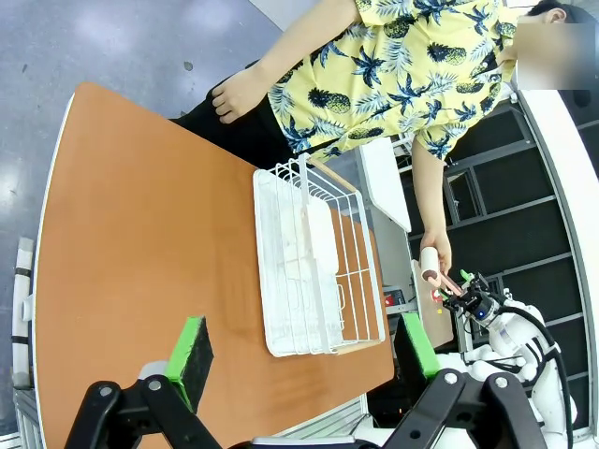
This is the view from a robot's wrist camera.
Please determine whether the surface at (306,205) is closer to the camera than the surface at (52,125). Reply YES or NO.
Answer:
YES.
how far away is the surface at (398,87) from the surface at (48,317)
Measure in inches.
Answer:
About 29.9 inches.
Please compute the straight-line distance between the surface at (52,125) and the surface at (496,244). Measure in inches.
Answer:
Straight line: 167.1 inches.
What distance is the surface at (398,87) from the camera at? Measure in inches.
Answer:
About 26.8 inches from the camera.
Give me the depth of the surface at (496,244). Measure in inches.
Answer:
141.4 inches or so.
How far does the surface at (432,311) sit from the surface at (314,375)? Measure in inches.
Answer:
I get 67.3 inches.
